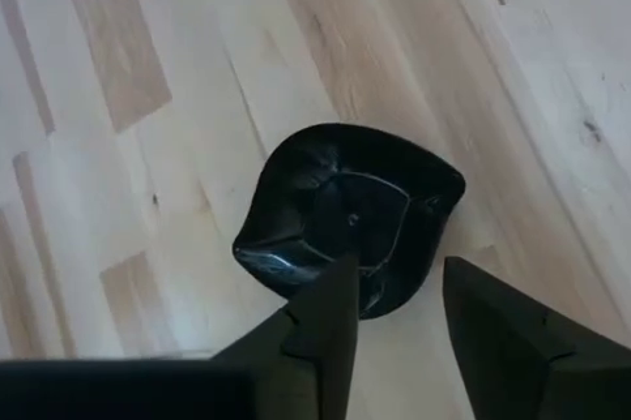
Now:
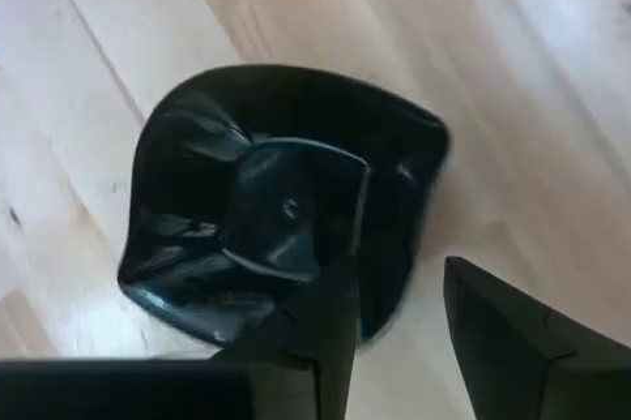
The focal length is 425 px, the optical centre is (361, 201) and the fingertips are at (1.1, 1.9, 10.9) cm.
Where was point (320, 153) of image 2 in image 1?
[380, 185]
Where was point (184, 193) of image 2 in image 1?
[291, 198]
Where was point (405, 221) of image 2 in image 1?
[428, 234]
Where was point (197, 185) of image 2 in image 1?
[300, 195]
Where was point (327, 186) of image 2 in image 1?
[380, 208]
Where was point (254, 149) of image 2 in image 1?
[337, 177]
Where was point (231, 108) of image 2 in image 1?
[331, 150]
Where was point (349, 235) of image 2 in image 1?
[391, 237]
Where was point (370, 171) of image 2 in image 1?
[410, 201]
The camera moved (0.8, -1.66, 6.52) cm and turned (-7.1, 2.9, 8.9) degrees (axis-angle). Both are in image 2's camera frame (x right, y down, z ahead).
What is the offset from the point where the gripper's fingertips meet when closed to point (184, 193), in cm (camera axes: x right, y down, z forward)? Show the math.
Match in image 1: (291, 198)
Lens distortion: small
Corrected for the turn = (291, 198) rotated by (7.1, -2.9, -8.9) degrees = (264, 158)
Shift in x = 264 - 184 = 80 px
Pixels from centre = 264 - 361 = -97 px
Depth = (focal length * move right - pixels from centre * move ahead) / shift = (425 * 0.8 - (-97) * 6.52) / 80 = (340 - (-632.44)) / 80 = 972.44 / 80 = 12.2 cm
Right of the camera = (x - centre x) * depth / focal length = (184 - 361) * 12.2 / 425 = -5.1 cm
Down from the camera = (y - centre y) * depth / focal length = (193 - 201) * 12.2 / 425 = -0.2 cm
Offset = (right, down, depth) - fingertips = (-5.1, -0.2, 12.2) - (1.1, 1.9, 10.9) = (-6.2, -2.1, 1.3) cm
Between the fingers? no
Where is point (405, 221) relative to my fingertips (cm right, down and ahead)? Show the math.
Match in image 1: (428, 234)
Lens distortion: small
Corrected for the turn = (428, 234) rotated by (7.1, -2.9, -8.9) degrees = (406, 172)
Shift in y = 172 - 221 = -49 px
Pixels from centre = 172 - 201 = -29 px
Depth = (focal length * move down - pixels from centre * move ahead) / shift = (425 * (-1.66) - (-29) * 6.52) / (-49) = (-705.5 - (-189.08)) / (-49) = -516.42 / (-49) = 10.5 cm
Right of the camera = (x - centre x) * depth / focal length = (405 - 361) * 10.5 / 425 = 1.1 cm
Down from the camera = (y - centre y) * depth / focal length = (221 - 201) * 10.5 / 425 = 0.5 cm
Offset = (right, down, depth) - fingertips = (1.1, 0.5, 10.5) - (1.1, 1.9, 10.9) = (0.0, -1.4, -0.4) cm
Between the fingers? maybe
